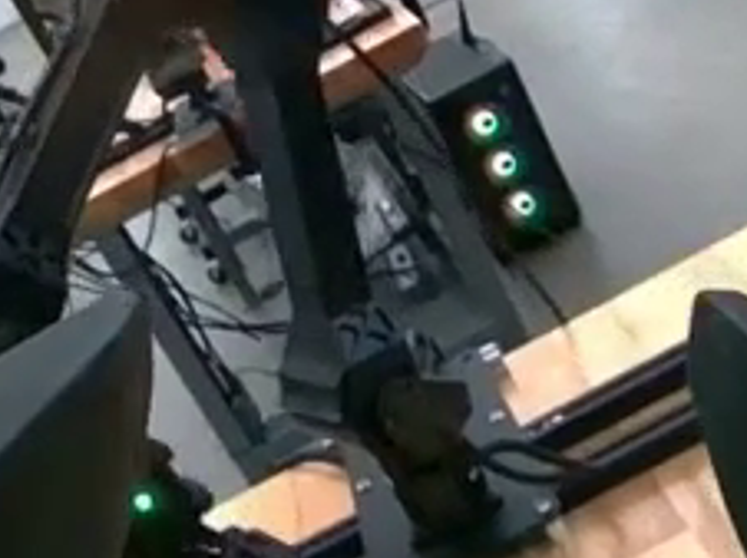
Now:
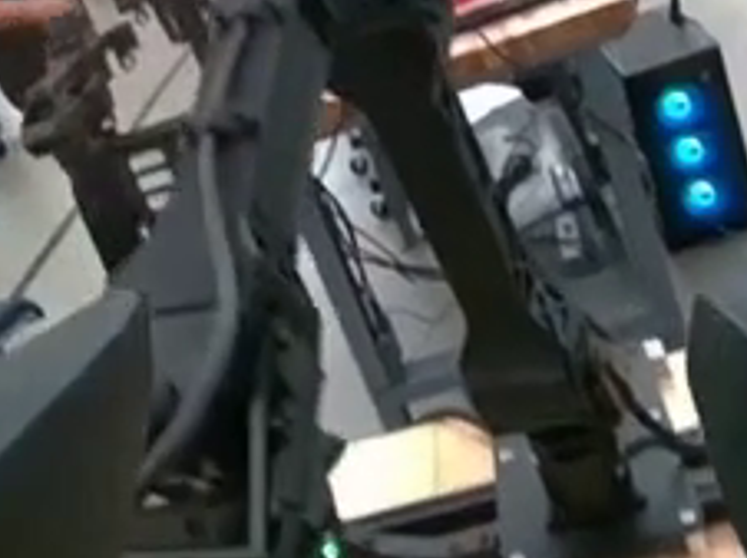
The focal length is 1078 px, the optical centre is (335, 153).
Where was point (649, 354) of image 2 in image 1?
[485, 358]
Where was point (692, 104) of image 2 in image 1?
[497, 119]
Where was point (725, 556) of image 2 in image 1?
[588, 540]
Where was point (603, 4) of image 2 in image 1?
[394, 35]
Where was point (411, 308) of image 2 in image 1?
[260, 366]
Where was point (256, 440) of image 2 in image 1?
hidden
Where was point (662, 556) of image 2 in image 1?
[527, 552]
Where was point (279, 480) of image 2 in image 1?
hidden
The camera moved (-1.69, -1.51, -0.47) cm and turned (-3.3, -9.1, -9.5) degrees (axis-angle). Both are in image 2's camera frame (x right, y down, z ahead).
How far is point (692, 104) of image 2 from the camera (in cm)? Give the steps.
In image 1: (497, 119)
Lens distortion: small
With the camera's turn undone = (497, 119) rotated by (3.3, 9.1, 9.5) degrees = (687, 97)
Disparity in y = 97 - 104 = -7 px, too small to triangulate
Depth ≈ 248.0 cm
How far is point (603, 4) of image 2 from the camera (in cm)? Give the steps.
In image 1: (394, 35)
Lens distortion: small
With the camera's turn undone = (394, 35) rotated by (3.3, 9.1, 9.5) degrees = (594, -5)
Disparity in x = 594 - 603 = -9 px, too small to triangulate
Depth ≈ 181.7 cm
